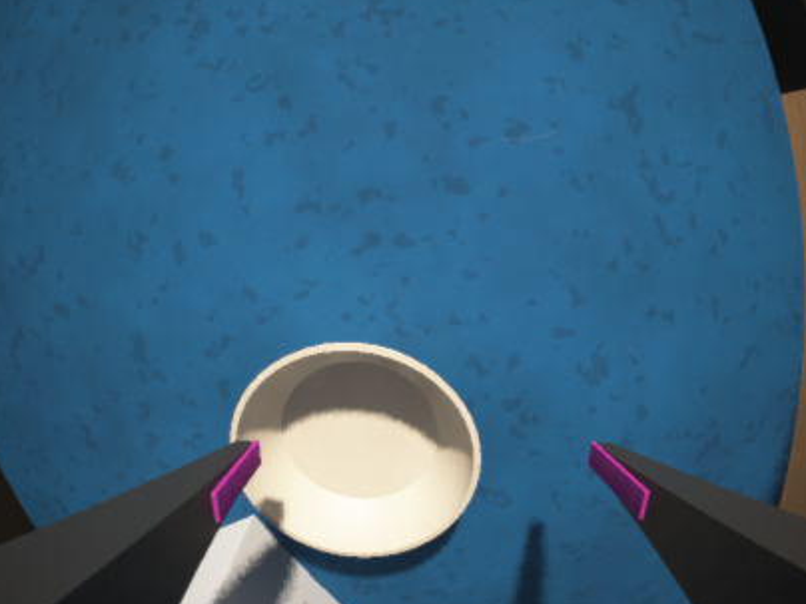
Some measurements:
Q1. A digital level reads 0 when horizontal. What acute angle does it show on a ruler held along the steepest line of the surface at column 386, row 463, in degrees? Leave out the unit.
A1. 0

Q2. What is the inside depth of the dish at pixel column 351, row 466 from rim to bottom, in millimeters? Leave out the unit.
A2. 23

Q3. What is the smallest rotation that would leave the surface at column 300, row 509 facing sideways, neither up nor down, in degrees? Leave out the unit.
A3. 29

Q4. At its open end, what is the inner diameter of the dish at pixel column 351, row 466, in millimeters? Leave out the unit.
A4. 91

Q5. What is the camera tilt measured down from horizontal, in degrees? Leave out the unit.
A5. 78

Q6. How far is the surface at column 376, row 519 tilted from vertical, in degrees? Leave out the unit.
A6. 32

